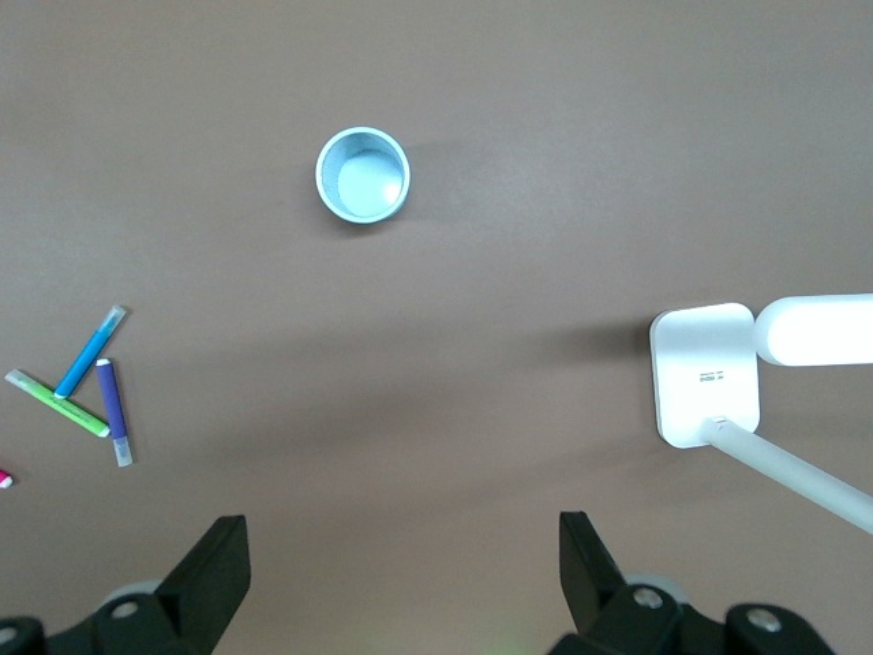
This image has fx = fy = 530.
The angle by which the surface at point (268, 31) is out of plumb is 90°.
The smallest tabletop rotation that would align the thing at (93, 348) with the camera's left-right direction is 53°.
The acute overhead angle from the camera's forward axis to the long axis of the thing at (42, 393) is 55°.
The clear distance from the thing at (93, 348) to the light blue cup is 28.0 cm.
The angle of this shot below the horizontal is 82°.
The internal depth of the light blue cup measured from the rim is 9.2 cm.
